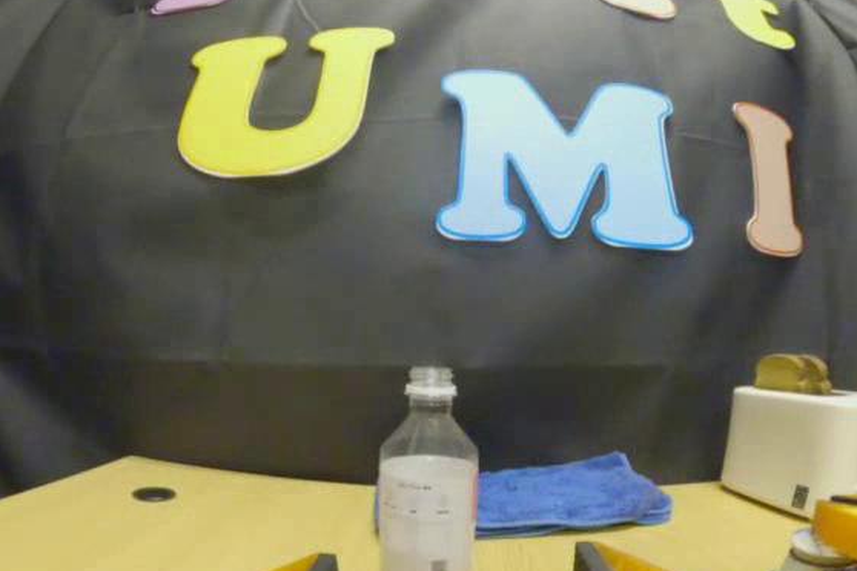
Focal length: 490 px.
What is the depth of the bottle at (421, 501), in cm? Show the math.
Real size ≈ 6.3 cm
Opposite edges: (376, 499), (475, 504)
Size in pixels = √((475 - 376)² + (504 - 499)²) = 99 px
Depth = focal length · real size / size in pixels = 490 · 6.3 / 99 = 31.2 cm
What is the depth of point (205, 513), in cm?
51.3
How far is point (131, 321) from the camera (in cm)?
66.9
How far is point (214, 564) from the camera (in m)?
0.387
